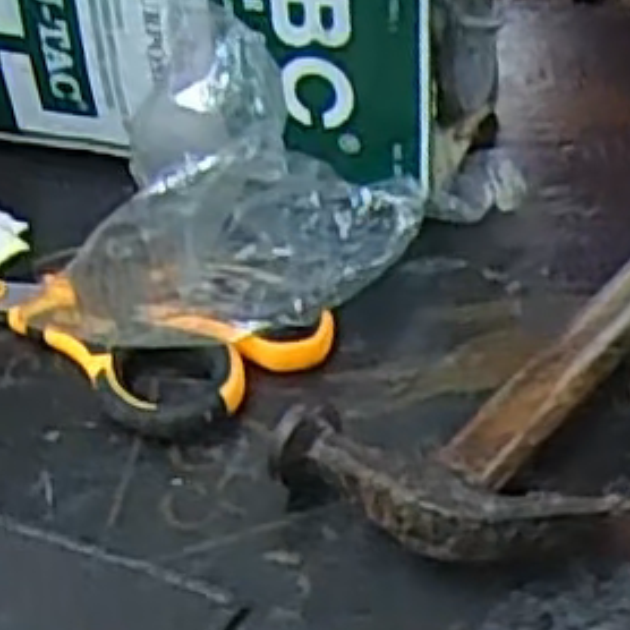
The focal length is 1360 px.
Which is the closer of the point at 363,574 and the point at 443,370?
the point at 363,574

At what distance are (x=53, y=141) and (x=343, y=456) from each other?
24.6cm

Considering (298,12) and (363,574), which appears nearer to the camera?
(363,574)

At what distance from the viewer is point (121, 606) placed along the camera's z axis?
1.234 feet

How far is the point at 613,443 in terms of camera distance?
423mm

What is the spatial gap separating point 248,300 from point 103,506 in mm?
86

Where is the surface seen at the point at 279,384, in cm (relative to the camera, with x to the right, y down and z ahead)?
(-1.2, 2.3, 46.0)

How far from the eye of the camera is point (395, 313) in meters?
0.481

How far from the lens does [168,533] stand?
16.12 inches

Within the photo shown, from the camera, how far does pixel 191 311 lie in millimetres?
463

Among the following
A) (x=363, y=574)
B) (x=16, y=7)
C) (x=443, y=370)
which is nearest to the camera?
(x=363, y=574)

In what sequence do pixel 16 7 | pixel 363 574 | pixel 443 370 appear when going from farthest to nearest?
pixel 16 7
pixel 443 370
pixel 363 574

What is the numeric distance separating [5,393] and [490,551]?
18.2 cm

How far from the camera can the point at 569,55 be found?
0.632 metres

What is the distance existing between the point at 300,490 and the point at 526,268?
0.462 feet

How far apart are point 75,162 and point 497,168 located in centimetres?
17.8

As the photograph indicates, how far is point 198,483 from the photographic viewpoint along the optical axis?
1.395ft

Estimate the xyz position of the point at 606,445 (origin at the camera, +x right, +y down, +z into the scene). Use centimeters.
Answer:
(9.2, 4.1, 42.2)

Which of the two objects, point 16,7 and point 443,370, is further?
point 16,7

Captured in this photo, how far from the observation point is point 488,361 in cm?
46.3

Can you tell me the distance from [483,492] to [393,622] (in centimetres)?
4.4

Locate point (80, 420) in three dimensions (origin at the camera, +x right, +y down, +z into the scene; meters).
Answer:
(-0.076, 0.035, 0.453)

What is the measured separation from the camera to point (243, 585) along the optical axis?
0.387 meters
